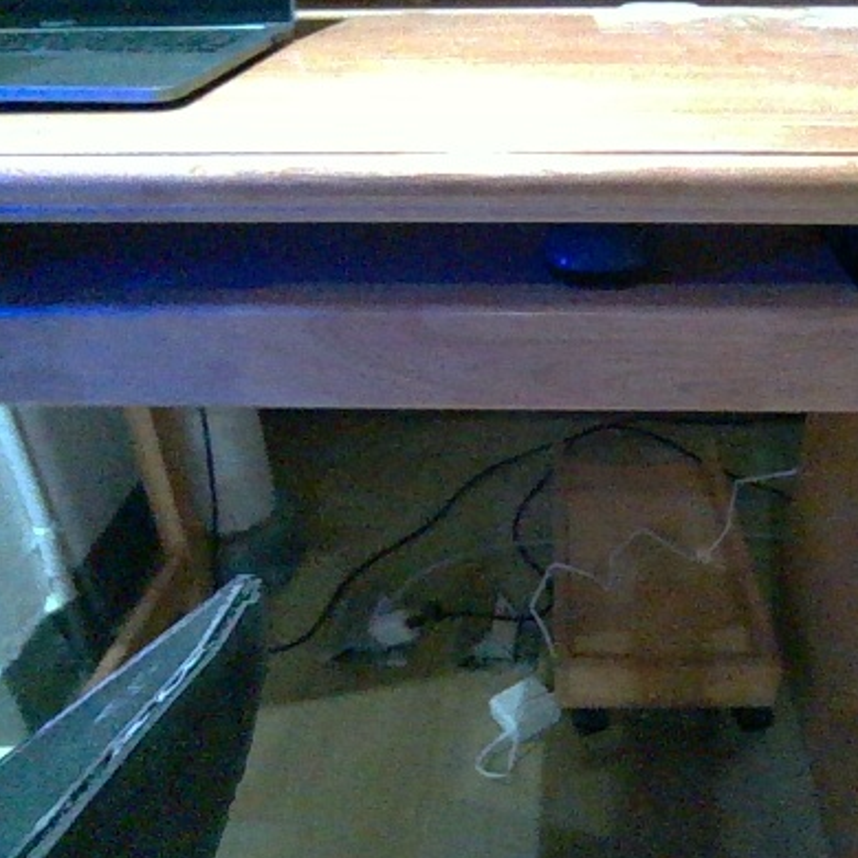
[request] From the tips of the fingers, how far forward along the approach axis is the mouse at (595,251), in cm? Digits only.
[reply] 27.4
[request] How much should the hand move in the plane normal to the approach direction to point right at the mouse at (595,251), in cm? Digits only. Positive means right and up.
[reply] [1.1, -5.4]
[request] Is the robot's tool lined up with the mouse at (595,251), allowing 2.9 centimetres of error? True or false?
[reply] false
